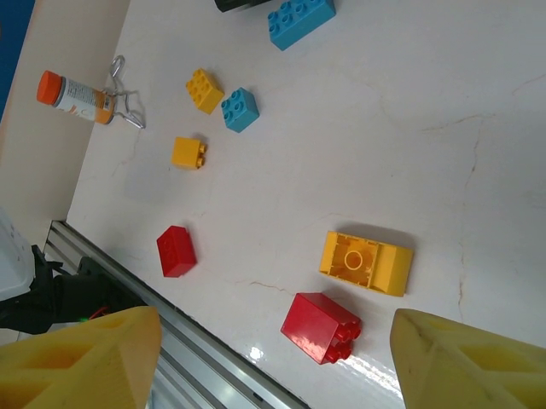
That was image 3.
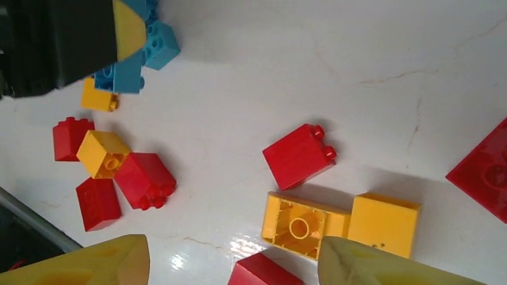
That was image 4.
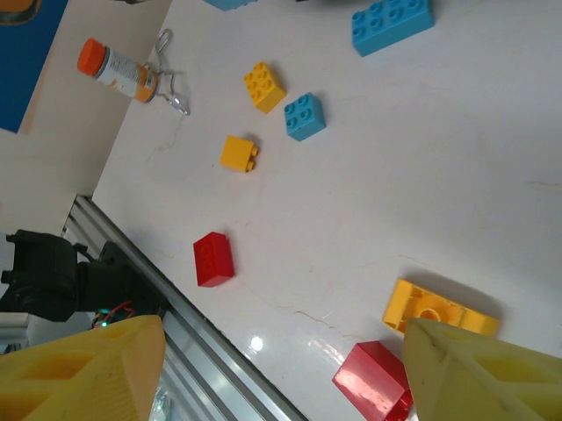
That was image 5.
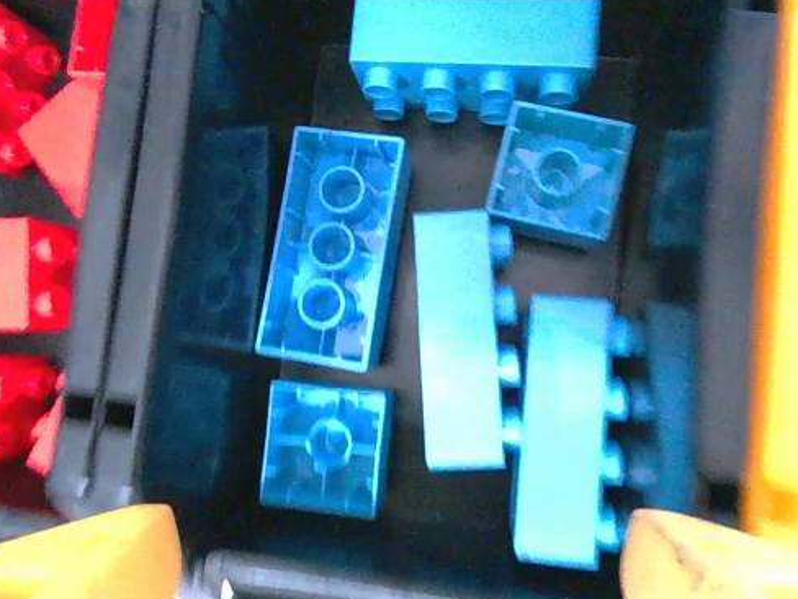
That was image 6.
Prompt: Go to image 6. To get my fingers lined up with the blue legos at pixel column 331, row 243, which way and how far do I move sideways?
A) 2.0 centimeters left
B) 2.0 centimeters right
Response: A

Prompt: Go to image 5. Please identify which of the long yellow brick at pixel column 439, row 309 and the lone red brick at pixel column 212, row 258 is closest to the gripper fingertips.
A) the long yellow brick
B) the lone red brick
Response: A

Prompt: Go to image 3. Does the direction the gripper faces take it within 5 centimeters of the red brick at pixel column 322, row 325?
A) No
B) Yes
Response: A

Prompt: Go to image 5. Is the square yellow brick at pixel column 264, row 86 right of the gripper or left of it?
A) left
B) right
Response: A

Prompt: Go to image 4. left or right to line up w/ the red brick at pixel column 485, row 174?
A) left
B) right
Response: B

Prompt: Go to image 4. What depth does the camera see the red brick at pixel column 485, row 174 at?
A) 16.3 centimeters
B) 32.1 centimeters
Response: A

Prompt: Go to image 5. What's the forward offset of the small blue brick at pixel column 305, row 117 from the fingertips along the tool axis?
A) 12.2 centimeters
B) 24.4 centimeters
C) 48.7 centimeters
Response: B

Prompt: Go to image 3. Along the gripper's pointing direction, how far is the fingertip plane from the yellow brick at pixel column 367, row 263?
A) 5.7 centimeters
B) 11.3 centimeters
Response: B

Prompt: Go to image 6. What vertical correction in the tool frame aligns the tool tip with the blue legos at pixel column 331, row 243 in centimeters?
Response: 0.7 centimeters up

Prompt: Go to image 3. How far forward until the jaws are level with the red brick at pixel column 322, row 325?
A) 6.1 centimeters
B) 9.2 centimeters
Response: B

